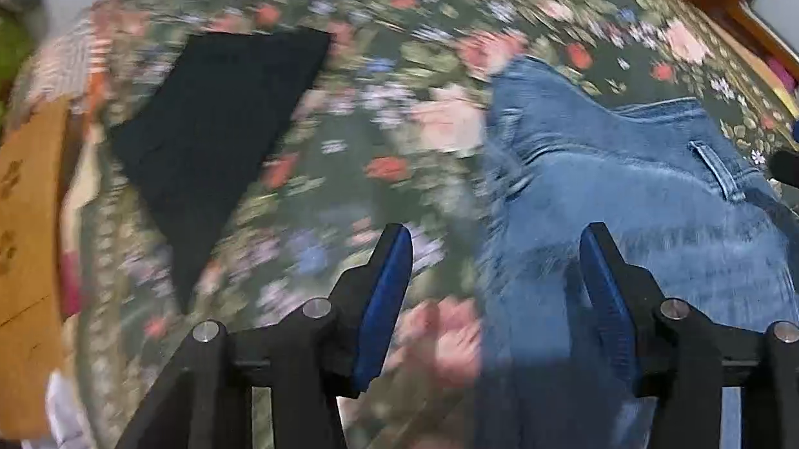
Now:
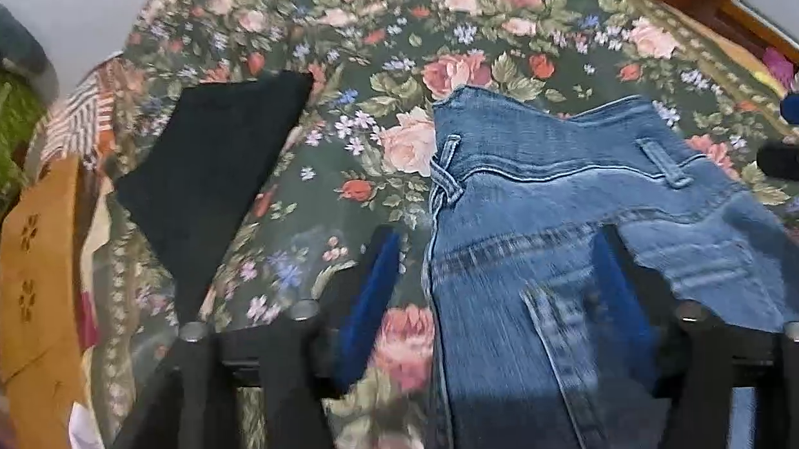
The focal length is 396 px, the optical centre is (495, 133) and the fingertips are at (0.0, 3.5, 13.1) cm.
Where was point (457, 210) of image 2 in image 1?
[522, 197]
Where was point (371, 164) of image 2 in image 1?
[404, 140]
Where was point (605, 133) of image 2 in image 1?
[659, 131]
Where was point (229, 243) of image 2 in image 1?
[231, 211]
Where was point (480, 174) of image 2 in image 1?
[545, 157]
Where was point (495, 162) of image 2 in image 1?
[559, 146]
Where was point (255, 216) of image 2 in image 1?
[268, 186]
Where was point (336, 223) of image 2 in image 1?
[366, 203]
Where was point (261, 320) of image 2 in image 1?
[276, 309]
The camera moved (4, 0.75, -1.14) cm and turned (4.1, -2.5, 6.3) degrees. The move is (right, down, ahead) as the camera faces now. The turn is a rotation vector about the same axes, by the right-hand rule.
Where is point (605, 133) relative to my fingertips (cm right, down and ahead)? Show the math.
Match in image 1: (659, 131)
Lens distortion: too large to triangulate
Depth ≈ 25.2 cm
Right of the camera ≈ 7.2 cm
Down from the camera ≈ 0.0 cm
From the fingertips = (right, down, depth) − fingertips = (7.2, 0.0, 25.2) − (0.0, 3.5, 13.1) = (7.2, -3.5, 12.1) cm
Would closing now pinch that exact spot? no
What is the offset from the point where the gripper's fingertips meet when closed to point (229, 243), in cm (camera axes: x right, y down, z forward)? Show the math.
Match in image 1: (231, 211)
Lens distortion: too large to triangulate
Depth ≈ 25.2 cm
Right of the camera ≈ -21.0 cm
Down from the camera ≈ 8.7 cm
From the fingertips = (right, down, depth) − fingertips = (-21.0, 8.7, 25.2) − (0.0, 3.5, 13.1) = (-21.0, 5.2, 12.1) cm
Would closing now pinch that exact spot? no
